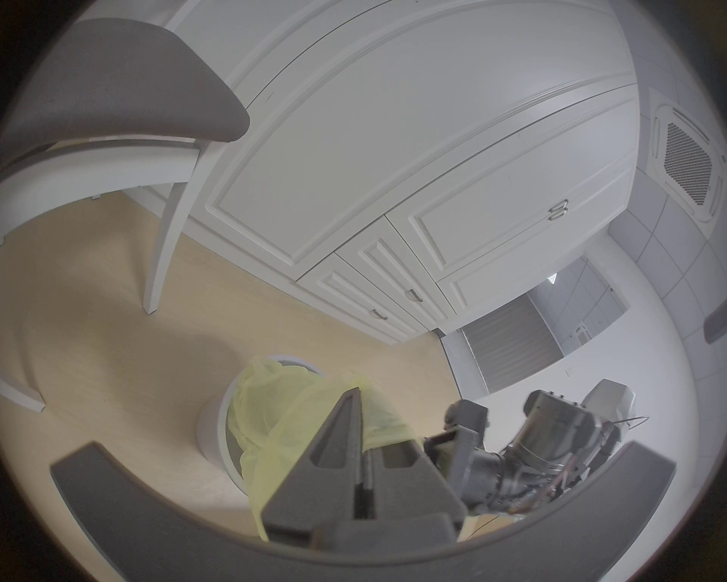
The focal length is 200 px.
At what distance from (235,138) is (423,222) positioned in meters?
0.503

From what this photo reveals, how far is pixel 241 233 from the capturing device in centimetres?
47.1

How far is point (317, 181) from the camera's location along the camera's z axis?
1.343 ft

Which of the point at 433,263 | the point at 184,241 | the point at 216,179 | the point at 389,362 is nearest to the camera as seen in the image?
the point at 216,179

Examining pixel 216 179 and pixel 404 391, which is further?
pixel 404 391

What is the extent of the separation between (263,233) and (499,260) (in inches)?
34.23

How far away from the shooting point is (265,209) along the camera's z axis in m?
0.437

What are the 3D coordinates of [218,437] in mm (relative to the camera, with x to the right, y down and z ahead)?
(-155, 156, 149)

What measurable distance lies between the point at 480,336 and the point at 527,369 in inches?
72.01

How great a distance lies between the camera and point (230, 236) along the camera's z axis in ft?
1.540

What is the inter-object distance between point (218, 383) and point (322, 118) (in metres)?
0.608

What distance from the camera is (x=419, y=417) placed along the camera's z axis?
103.0cm

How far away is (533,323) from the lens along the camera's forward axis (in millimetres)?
4855

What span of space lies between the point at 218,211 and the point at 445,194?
59.7 centimetres

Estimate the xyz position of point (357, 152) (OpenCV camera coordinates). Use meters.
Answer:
(-0.011, -0.303, 0.371)

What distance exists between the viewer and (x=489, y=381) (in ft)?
16.679

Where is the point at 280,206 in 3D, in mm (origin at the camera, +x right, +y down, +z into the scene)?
(-204, -210, 440)

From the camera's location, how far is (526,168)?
40.9 centimetres

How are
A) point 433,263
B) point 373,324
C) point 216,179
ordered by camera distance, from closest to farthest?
point 216,179
point 433,263
point 373,324

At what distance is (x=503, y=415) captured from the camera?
162.8 centimetres

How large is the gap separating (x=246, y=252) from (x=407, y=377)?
1.114 metres

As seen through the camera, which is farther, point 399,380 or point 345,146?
point 399,380

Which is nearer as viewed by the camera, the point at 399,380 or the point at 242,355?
the point at 242,355
